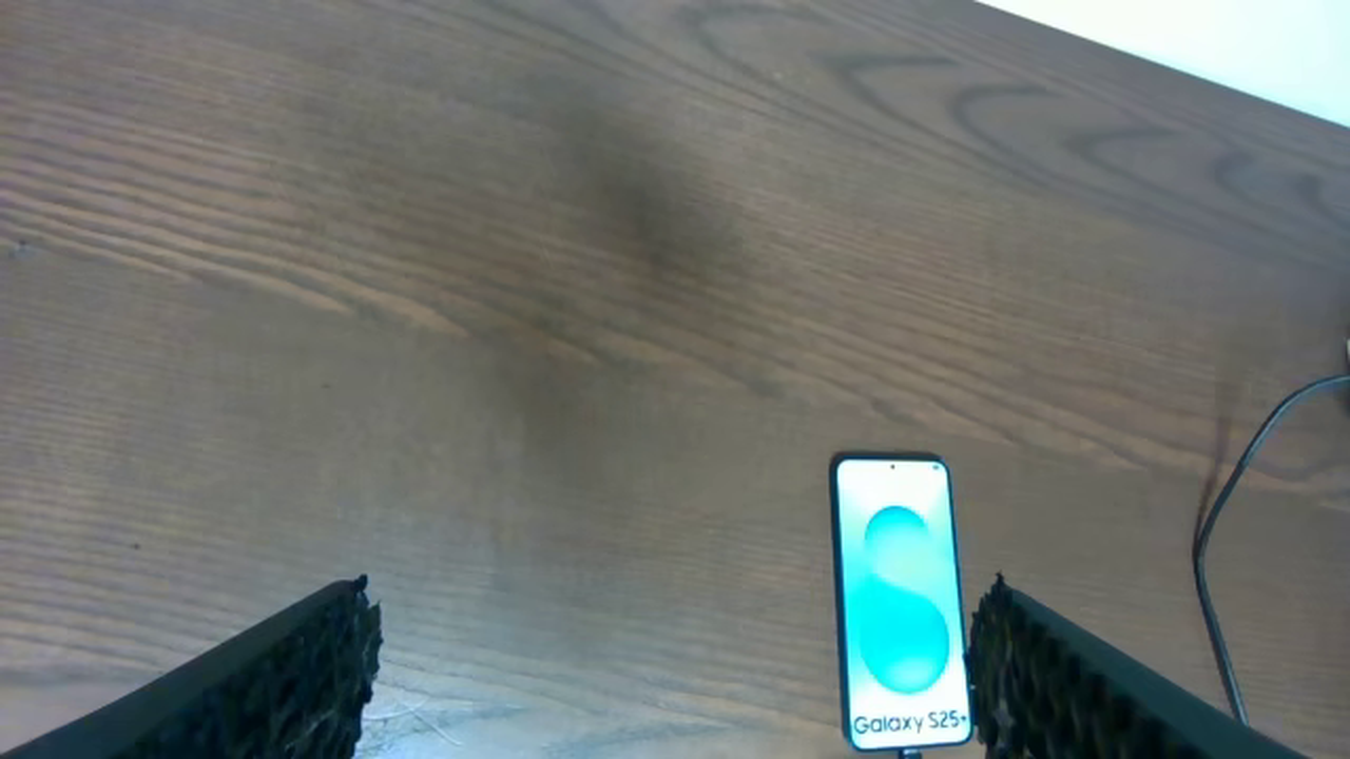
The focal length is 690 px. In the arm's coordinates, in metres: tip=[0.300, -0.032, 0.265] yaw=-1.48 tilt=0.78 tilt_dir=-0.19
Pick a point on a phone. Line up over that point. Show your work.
Phone: pixel (897, 572)
Going straight down, the gripper lands at: (539, 590)
Gap right in the picture ≈ 0.199 m
Gap up in the picture ≈ 0.010 m
Picture right, in the arm's axes = (cos(yaw), sin(yaw)) = (cos(-1.48), sin(-1.48)) = (0.091, -0.996)
Picture up, in the arm's axes = (-sin(yaw), cos(yaw)) = (0.996, 0.091)
Move = gap right · picture right + gap up · picture up = 0.199 · (0.091, -0.996) + 0.010 · (0.996, 0.091) = (0.028, -0.197) m
Goal = tip + move = (0.300, -0.032) + (0.028, -0.197) = (0.328, -0.229) m
Distance to move = √(0.028² + (-0.197)²) = 0.199 m
Lined up to begin with (within 0.02 m)? 0.199 ≥ 0.02, so no
